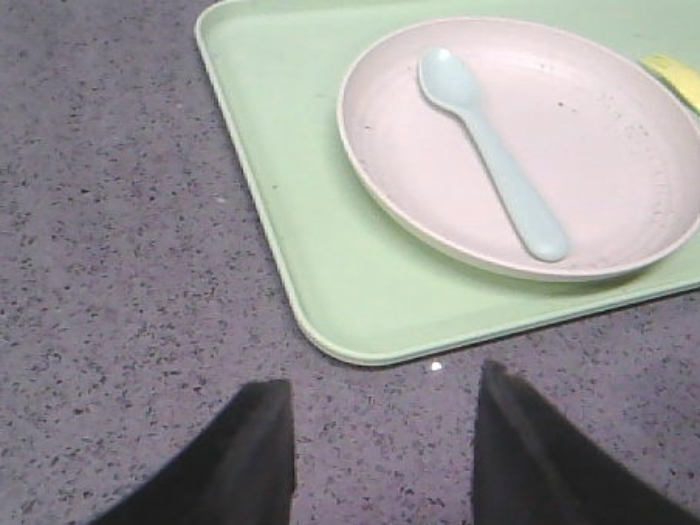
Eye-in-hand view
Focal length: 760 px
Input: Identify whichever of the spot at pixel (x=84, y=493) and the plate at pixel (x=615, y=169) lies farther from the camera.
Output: plate at pixel (x=615, y=169)
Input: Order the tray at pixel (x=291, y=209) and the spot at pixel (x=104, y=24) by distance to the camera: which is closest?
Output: tray at pixel (x=291, y=209)
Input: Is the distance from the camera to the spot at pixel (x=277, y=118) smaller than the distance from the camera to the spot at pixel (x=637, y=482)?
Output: No.
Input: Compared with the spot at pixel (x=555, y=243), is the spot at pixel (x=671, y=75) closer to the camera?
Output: No.
